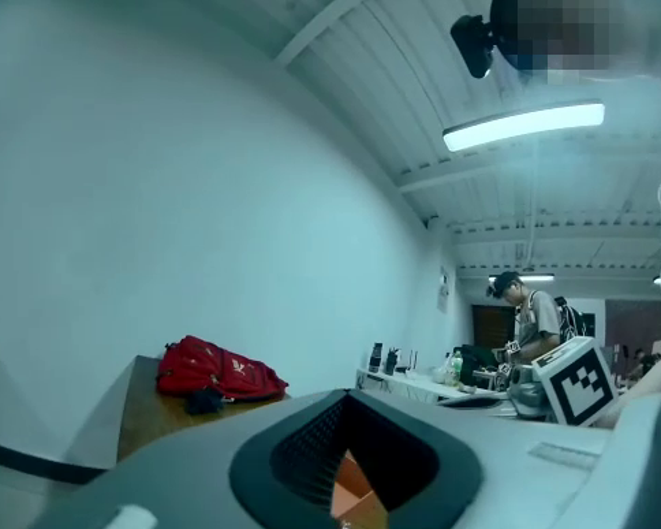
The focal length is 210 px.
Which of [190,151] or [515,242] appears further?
[515,242]

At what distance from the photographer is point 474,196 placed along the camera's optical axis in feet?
7.282

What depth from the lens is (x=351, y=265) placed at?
1.631 meters

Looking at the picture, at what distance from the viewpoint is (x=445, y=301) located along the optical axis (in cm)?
270.3

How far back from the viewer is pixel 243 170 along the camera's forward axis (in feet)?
3.496

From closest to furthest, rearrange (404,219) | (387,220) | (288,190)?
1. (288,190)
2. (387,220)
3. (404,219)

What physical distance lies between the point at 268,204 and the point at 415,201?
7.117 ft

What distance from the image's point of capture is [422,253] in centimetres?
271.2

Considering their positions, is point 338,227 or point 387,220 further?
point 387,220

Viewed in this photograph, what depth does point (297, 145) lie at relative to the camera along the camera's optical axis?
1.329m

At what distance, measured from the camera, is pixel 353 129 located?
1.789 m

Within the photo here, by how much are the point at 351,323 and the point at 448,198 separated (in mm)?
2073

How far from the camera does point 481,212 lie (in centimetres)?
243.1

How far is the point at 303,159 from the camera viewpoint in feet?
4.471

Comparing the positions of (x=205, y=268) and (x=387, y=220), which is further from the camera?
(x=387, y=220)

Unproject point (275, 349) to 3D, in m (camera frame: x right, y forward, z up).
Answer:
(-0.326, 1.110, -0.486)

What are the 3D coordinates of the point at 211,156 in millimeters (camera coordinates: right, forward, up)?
(-606, 941, 567)

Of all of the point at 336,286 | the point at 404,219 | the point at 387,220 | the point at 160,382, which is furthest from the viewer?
the point at 404,219

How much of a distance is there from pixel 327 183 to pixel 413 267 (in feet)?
5.104

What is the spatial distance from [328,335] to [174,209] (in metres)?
1.190

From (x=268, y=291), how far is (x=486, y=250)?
3.865 m

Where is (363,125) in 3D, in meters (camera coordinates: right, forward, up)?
(0.305, 1.803, 1.335)

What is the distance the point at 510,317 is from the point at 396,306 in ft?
16.807
